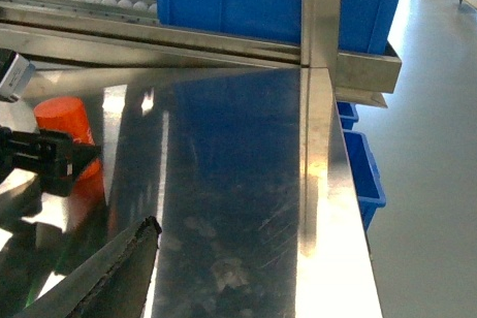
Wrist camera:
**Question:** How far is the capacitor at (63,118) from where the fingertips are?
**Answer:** 392 millimetres

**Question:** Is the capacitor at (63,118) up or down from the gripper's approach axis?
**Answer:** down

